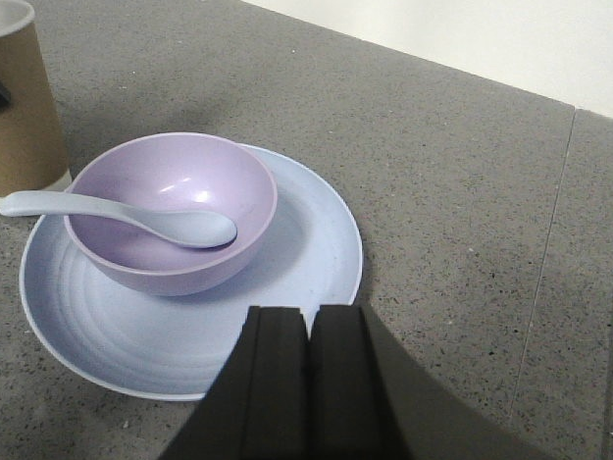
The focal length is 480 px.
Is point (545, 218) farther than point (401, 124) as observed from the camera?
No

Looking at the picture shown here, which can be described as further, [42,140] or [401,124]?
[401,124]

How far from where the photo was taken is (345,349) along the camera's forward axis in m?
0.10

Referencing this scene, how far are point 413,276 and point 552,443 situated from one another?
0.13 m

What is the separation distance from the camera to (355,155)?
0.46 meters

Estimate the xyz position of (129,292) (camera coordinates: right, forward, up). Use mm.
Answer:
(-116, 326, -41)

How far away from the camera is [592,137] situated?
52.6 centimetres

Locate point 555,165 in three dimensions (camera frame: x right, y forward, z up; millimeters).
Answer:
(247, 485, 65)

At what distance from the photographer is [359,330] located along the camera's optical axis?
0.11m

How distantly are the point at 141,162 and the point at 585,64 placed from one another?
48.5 cm

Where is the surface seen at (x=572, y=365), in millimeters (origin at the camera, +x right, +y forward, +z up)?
(176, 329, -90)

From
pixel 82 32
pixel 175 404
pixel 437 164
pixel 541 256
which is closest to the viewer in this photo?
pixel 175 404

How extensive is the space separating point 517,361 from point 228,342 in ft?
0.62

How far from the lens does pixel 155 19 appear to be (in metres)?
0.63

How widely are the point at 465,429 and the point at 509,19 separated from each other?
1.908ft

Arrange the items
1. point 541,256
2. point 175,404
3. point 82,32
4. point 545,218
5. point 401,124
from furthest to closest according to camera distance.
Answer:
point 82,32 → point 401,124 → point 545,218 → point 541,256 → point 175,404

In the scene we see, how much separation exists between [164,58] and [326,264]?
1.152 feet

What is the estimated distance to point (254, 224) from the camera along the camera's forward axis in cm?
34.8

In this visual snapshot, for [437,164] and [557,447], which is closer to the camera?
[557,447]

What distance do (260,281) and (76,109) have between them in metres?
0.28

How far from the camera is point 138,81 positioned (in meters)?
0.52

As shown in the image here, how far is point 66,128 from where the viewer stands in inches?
17.88

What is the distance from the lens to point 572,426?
0.30 m
